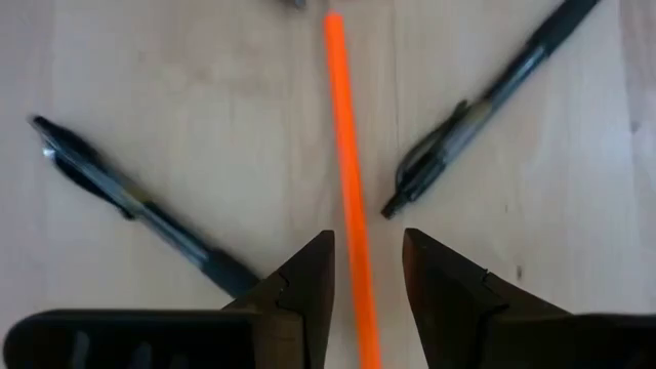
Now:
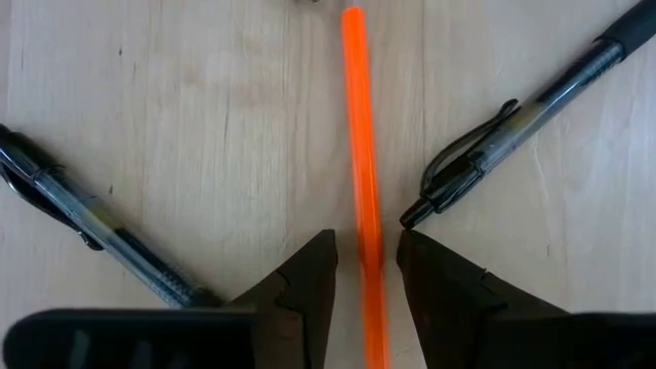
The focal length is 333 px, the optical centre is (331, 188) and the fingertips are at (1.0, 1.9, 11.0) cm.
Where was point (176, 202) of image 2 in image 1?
[194, 182]
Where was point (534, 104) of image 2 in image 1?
[482, 101]
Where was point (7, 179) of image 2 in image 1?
[56, 164]
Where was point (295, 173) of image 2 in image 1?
[291, 160]
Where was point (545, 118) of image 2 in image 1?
[491, 114]
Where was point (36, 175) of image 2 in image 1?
[80, 161]
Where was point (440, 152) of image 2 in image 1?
[410, 148]
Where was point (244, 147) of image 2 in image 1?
[248, 136]
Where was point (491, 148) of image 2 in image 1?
[449, 143]
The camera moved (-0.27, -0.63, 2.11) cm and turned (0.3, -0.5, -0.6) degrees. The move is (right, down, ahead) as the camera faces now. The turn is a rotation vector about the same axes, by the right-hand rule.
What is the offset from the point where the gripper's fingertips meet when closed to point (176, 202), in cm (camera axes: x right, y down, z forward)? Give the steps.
Match in image 1: (194, 182)
Lens distortion: small
Without the rotation = (194, 182) rotated by (-0.3, 0.5, 0.6) degrees = (197, 182)
Parallax in x = 197 − 176 = 21 px
Pixels from centre = 197 − 331 = -134 px
Depth = (focal length × move right − pixels from centre × move ahead) / parallax = (333 × (-0.27) − (-134) × 2.11) / 21 = (-89.91 − (-282.74)) / 21 = 192.83 / 21 = 9.2 cm
Right of the camera = (x − centre x) × depth / focal length = (176 − 331) × 9.2 / 333 = -4.3 cm
Down from the camera = (y − centre y) × depth / focal length = (202 − 188) × 9.2 / 333 = 0.4 cm
From the fingertips = (right, down, depth) − fingertips = (-4.3, 0.4, 9.2) − (1.0, 1.9, 11.0) = (-5.3, -1.5, -1.8) cm
If I closed now, would that point be between the fingertips? no
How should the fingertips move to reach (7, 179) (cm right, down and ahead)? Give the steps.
Match in image 1: (56, 164)
Lens distortion: small
Without the rotation = (56, 164) rotated by (-0.3, 0.5, 0.6) degrees = (61, 163)
Parallax in x = 61 − 7 = 54 px
Pixels from centre = 61 − 331 = -270 px
Depth = (focal length × move right − pixels from centre × move ahead) / parallax = (333 × (-0.27) − (-270) × 2.11) / 54 = (-89.91 − (-569.7)) / 54 = 479.79 / 54 = 8.9 cm
Right of the camera = (x − centre x) × depth / focal length = (7 − 331) × 8.9 / 333 = -8.7 cm
Down from the camera = (y − centre y) × depth / focal length = (179 − 188) × 8.9 / 333 = -0.2 cm
From the fingertips = (right, down, depth) − fingertips = (-8.7, -0.2, 8.9) − (1.0, 1.9, 11.0) = (-9.7, -2.1, -2.1) cm
If I closed now, would that point be between the fingertips? no
